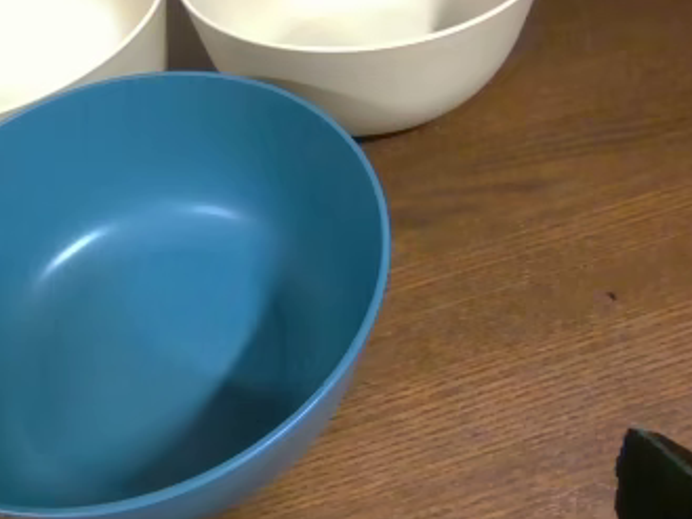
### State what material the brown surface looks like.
Wood, with visible grain.

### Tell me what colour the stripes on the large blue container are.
It has no stripes; it's plain blue.

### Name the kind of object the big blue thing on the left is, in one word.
Bowl

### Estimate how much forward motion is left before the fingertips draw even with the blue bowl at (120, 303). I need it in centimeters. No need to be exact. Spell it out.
sixteen centimetres

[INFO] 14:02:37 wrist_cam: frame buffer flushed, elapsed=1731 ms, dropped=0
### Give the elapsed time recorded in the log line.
1731 ms

